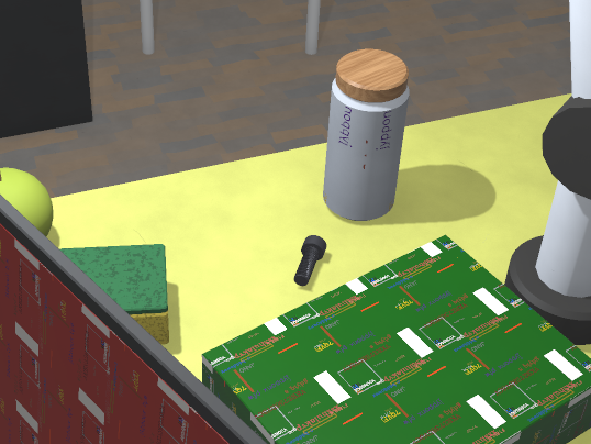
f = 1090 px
depth at the jar located at (365, 134): 84.8 cm
depth of the box located at (410, 374): 72.0 cm
distance from camera to the bolt located at (309, 258): 85.8 cm
depth of the point at (330, 187): 90.3 cm
distance camera to the point at (427, 376): 71.9 cm
